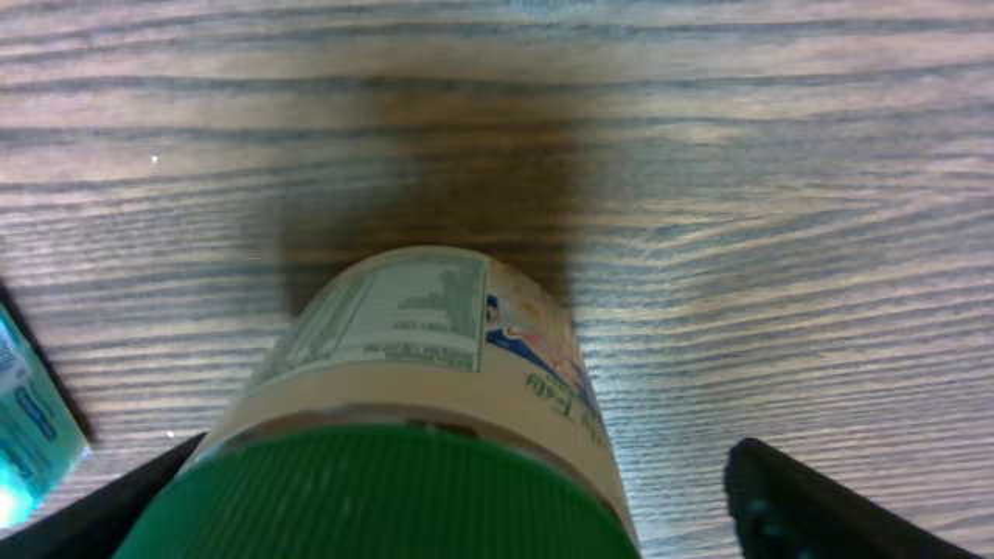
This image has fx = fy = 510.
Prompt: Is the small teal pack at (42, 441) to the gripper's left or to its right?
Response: The small teal pack at (42, 441)? left.

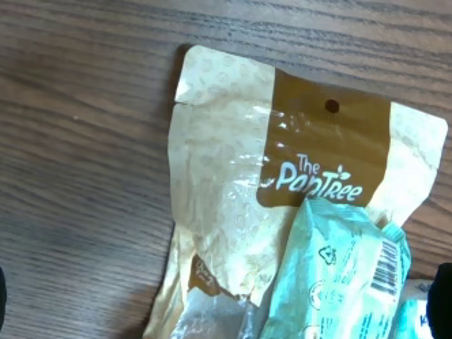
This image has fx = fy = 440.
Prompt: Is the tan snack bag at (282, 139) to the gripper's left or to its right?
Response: The tan snack bag at (282, 139)? right.

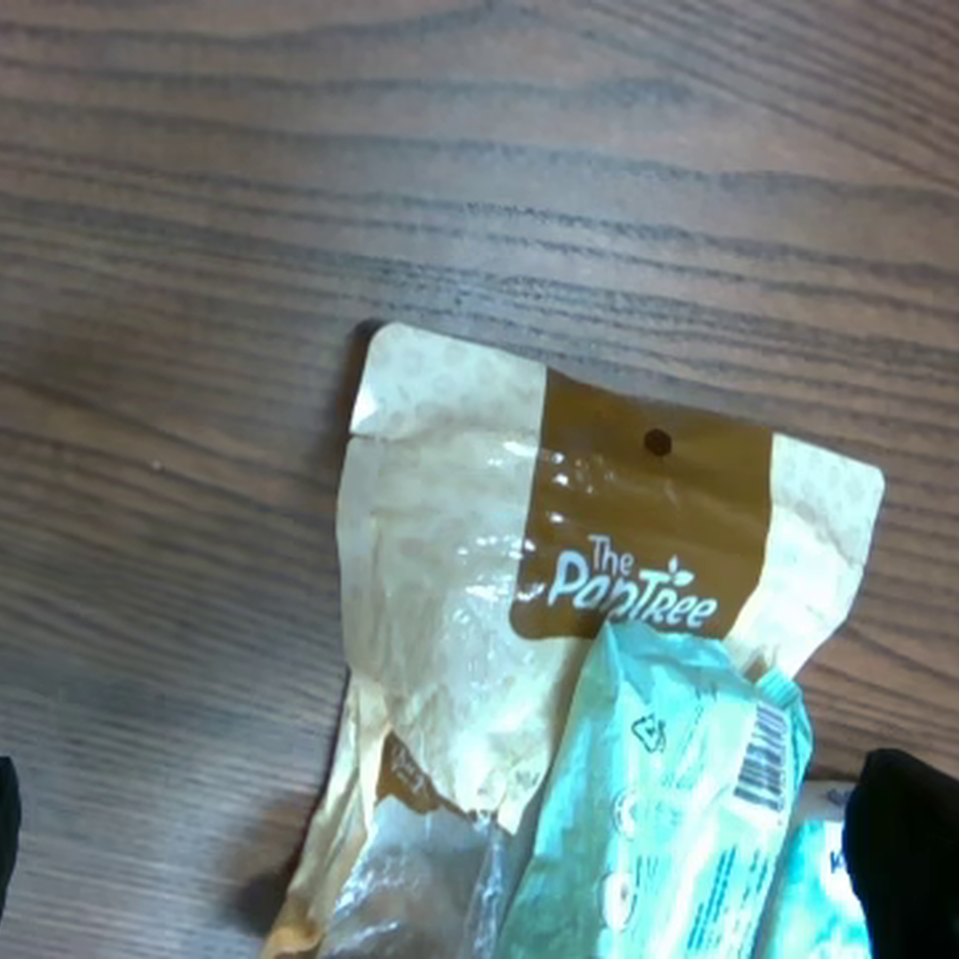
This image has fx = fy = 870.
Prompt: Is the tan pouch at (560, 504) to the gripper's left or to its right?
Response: The tan pouch at (560, 504)? right.

